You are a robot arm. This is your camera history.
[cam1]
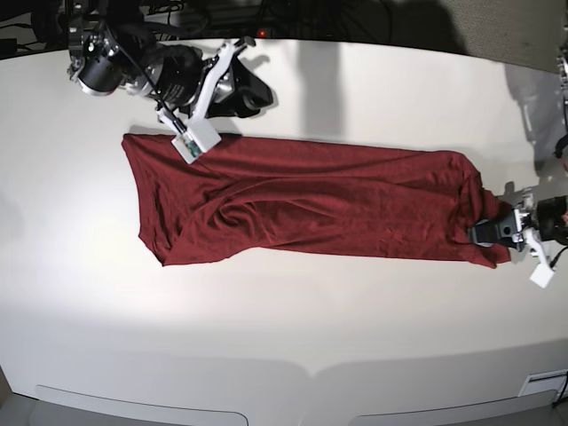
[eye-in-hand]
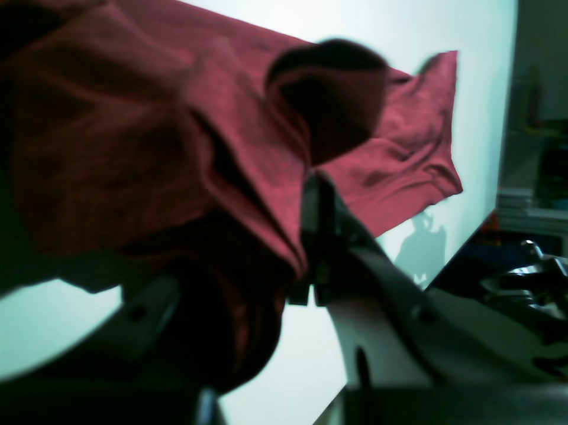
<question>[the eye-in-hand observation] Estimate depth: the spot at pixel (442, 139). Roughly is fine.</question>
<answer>Around 46 centimeters</answer>
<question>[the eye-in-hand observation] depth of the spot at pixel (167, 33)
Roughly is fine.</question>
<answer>Around 17 centimeters</answer>
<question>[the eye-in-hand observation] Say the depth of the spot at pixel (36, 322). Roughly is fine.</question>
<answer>Around 14 centimeters</answer>
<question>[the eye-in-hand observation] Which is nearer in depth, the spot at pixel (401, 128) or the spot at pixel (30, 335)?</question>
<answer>The spot at pixel (30, 335)</answer>
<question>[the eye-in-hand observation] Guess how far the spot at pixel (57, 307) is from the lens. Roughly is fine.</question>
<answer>Around 14 centimeters</answer>
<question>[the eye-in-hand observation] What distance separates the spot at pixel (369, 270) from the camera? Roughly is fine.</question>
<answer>Around 8 centimeters</answer>
